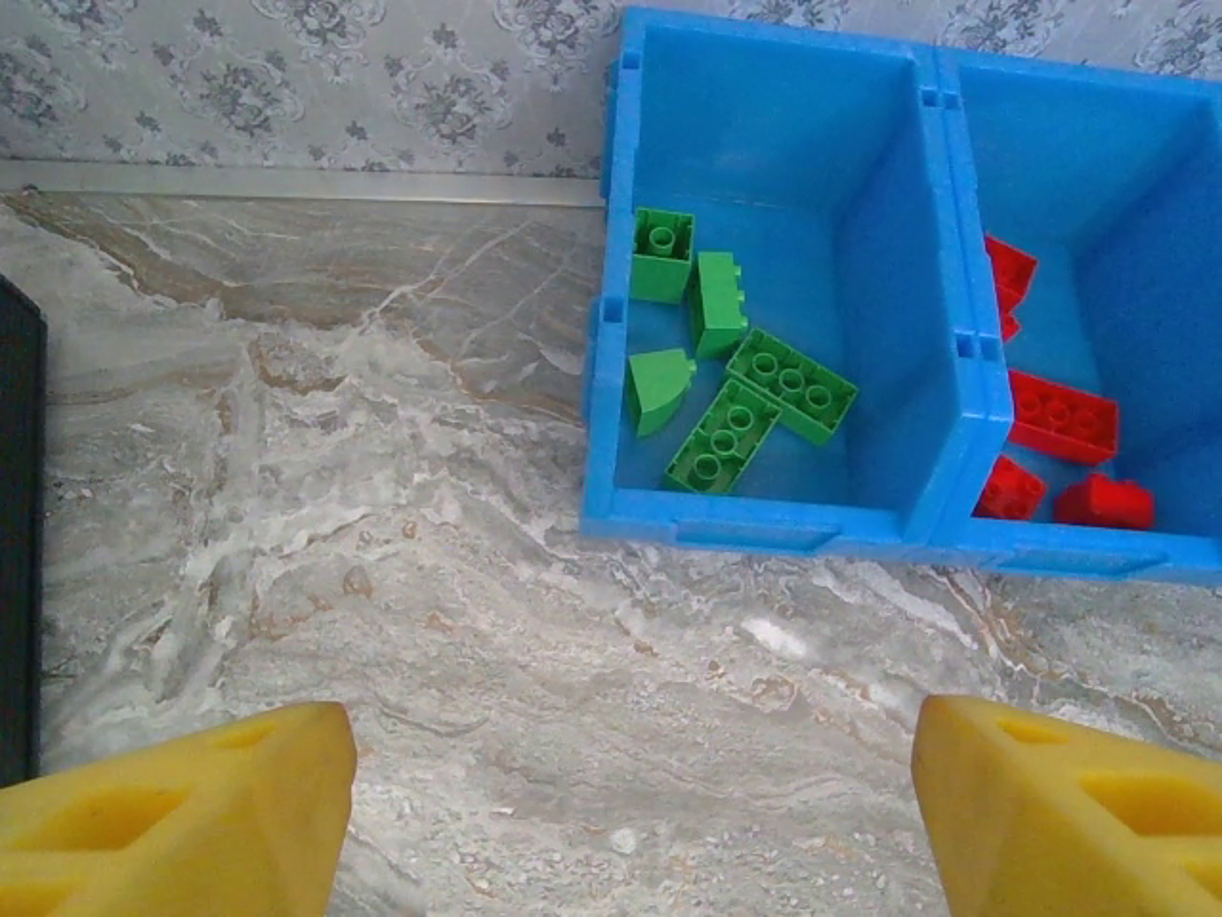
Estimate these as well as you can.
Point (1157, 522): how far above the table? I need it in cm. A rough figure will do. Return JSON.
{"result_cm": 3}
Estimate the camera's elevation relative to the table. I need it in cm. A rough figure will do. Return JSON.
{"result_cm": 36}
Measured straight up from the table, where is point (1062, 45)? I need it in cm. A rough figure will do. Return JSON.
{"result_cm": 10}
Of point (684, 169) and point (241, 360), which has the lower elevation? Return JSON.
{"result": "point (241, 360)"}
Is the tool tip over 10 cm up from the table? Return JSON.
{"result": true}
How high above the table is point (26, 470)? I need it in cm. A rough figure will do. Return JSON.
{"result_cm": 3}
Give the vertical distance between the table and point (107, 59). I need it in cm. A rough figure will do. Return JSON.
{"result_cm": 6}
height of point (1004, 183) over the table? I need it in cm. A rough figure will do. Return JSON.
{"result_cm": 5}
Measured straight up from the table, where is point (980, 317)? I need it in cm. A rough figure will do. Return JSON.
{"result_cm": 12}
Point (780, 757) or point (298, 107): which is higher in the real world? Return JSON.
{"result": "point (298, 107)"}
